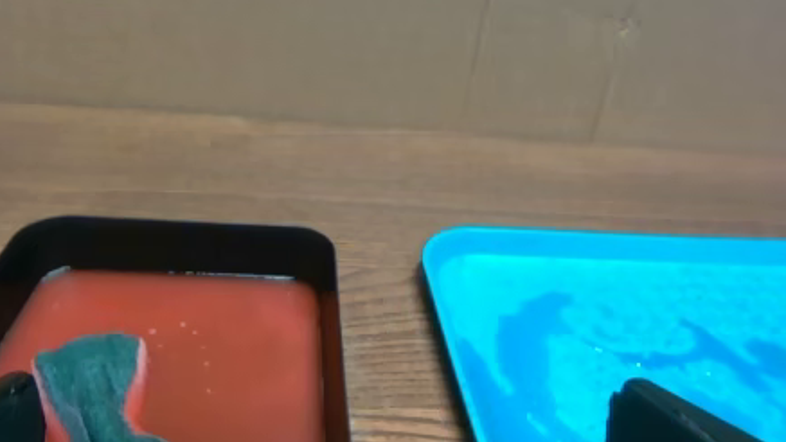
Q: Is the fingertip distance to the turquoise tray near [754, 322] shorter than 20 centimetres? Write 1 for yes and 0 for no.
A: 0
